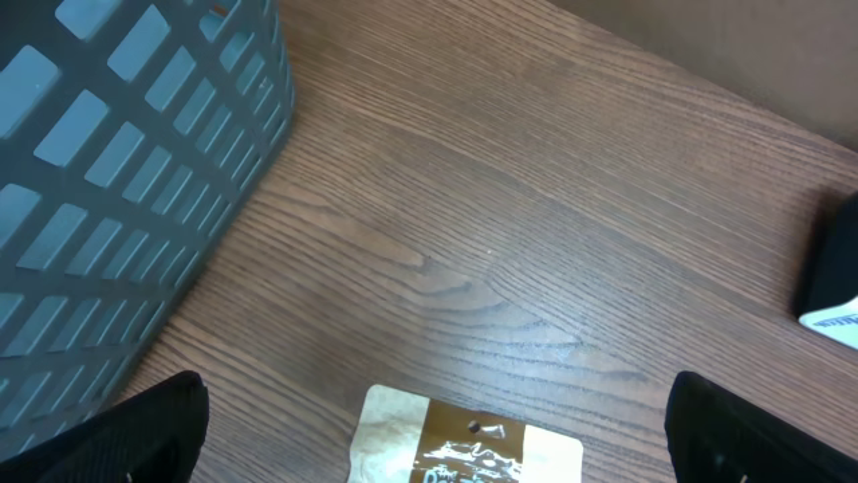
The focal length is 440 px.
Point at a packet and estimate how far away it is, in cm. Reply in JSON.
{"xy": [426, 442], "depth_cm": 29.0}
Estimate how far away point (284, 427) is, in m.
0.299
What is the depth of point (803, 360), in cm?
32.9
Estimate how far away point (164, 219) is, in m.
0.220
